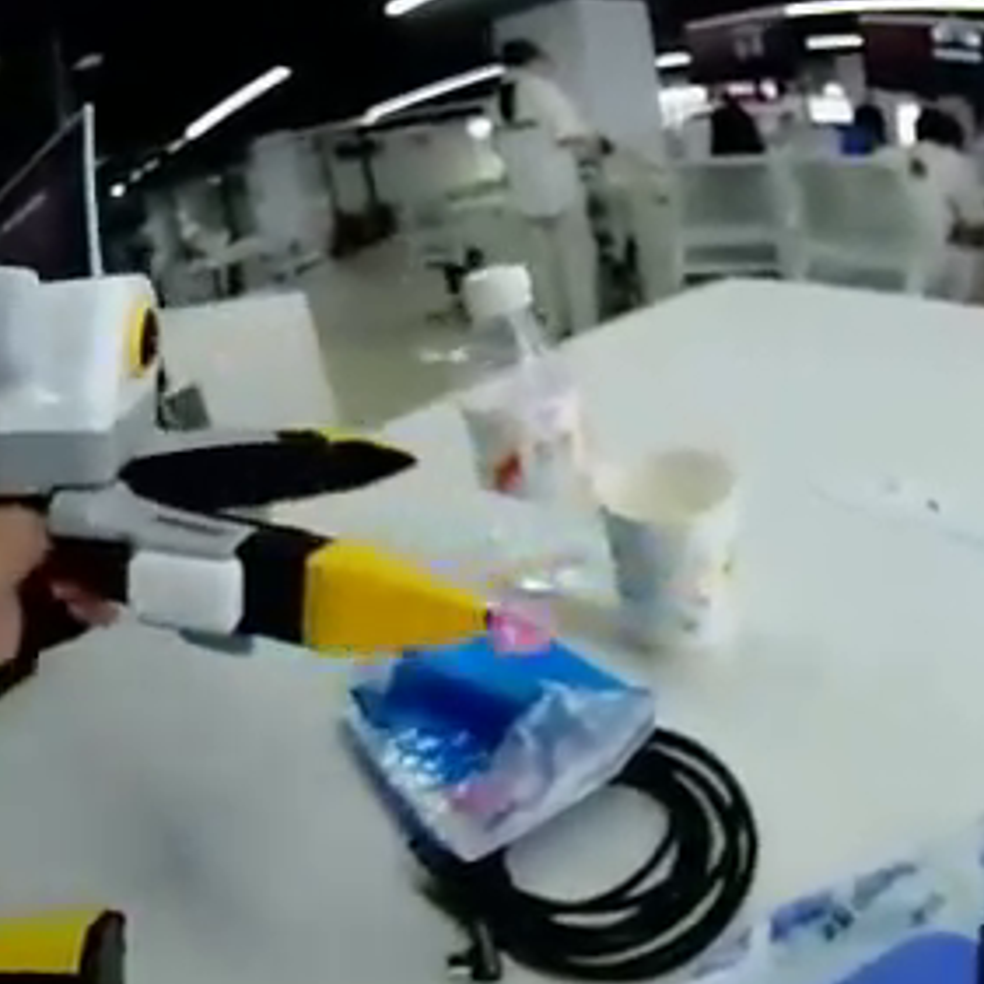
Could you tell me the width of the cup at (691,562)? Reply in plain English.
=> Somewhere near 2 inches.
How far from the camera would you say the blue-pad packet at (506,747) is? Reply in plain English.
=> It's roughly 10 inches from the lens.
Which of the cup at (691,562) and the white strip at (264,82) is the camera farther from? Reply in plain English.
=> The white strip, by depth.
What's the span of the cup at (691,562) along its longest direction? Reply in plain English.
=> around 4 inches
